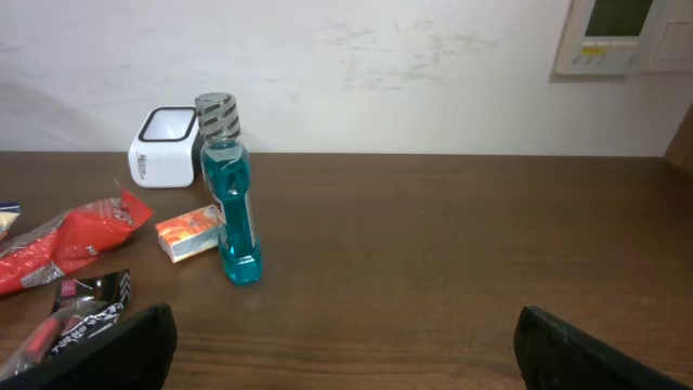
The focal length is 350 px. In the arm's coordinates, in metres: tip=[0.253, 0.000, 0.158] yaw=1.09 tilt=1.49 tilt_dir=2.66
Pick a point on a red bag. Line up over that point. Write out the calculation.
Red bag: pixel (44, 254)
Going straight down, the gripper lands: below the picture
Gap right in the picture ~ -0.286 m
Gap up in the picture ~ 0.195 m
Picture right, in the arm's axes = (cos(yaw), sin(yaw)) = (cos(1.09), sin(1.09)) = (0.462, 0.887)
Picture up, in the arm's axes = (-sin(yaw), cos(yaw)) = (-0.887, 0.462)
Move = gap right * picture right + gap up * picture up = -0.286 * (0.462, 0.887) + 0.195 * (-0.887, 0.462) = (-0.305, -0.164) m
Target = tip + move = (0.253, 0.000) + (-0.305, -0.164) = (-0.052, -0.164) m
Length of the move = sqrt((-0.305)**2 + (-0.164)**2) = 0.346 m
Lined up to begin with (within 0.02 m)? 0.346 >= 0.02, so no
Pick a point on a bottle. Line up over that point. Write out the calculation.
Bottle: pixel (224, 157)
Going straight down, the gripper lands: below the picture
Gap right in the picture ~ -0.095 m
Gap up in the picture ~ 0.192 m
Picture right, in the arm's axes = (cos(yaw), sin(yaw)) = (cos(1.09), sin(1.09)) = (0.462, 0.887)
Picture up, in the arm's axes = (-sin(yaw), cos(yaw)) = (-0.887, 0.462)
Move = gap right * picture right + gap up * picture up = -0.095 * (0.462, 0.887) + 0.192 * (-0.887, 0.462) = (-0.214, 0.004) m
Target = tip + move = (0.253, 0.000) + (-0.214, 0.004) = (0.039, 0.004) m
Length of the move = sqrt((-0.214)**2 + 0.004**2) = 0.214 m
Lined up to begin with (within 0.02 m)? 0.214 >= 0.02, so no
